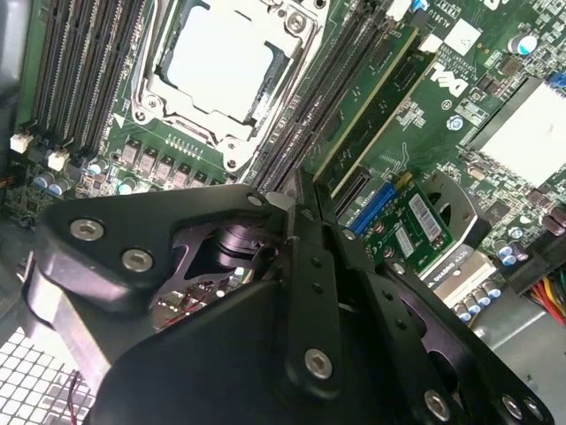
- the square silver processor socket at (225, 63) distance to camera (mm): 169
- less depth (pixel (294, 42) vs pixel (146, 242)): pixel (146, 242)
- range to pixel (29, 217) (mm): 232
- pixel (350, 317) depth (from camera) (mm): 93
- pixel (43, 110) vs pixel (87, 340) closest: pixel (87, 340)
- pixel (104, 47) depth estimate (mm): 173
